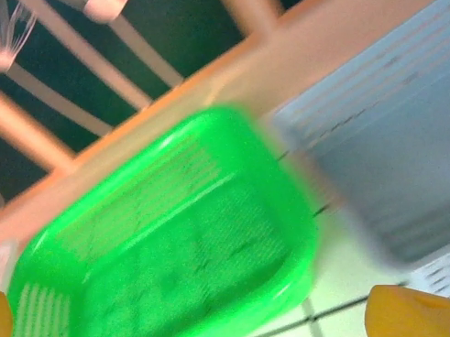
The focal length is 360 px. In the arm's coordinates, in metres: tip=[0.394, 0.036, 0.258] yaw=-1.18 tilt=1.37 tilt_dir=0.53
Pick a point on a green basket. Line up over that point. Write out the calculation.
Green basket: pixel (189, 248)
Where the gripper would land: below the image
Offset right in the image ~ -0.150 m
Offset up in the image ~ 0.230 m
Image right, in the arm's axes = (cos(yaw), sin(yaw)) = (cos(-1.18), sin(-1.18)) = (0.381, -0.925)
Image up, in the arm's axes = (-sin(yaw), cos(yaw)) = (0.925, 0.381)
Move = offset right * image right + offset up * image up = -0.150 * (0.381, -0.925) + 0.230 * (0.925, 0.381) = (0.156, 0.226) m
Target = tip + move = (0.394, 0.036) + (0.156, 0.226) = (0.550, 0.262) m
Distance to move = sqrt(0.156**2 + 0.226**2) = 0.275 m
Already lined up (within 0.02 m)? 0.275 >= 0.02, so no
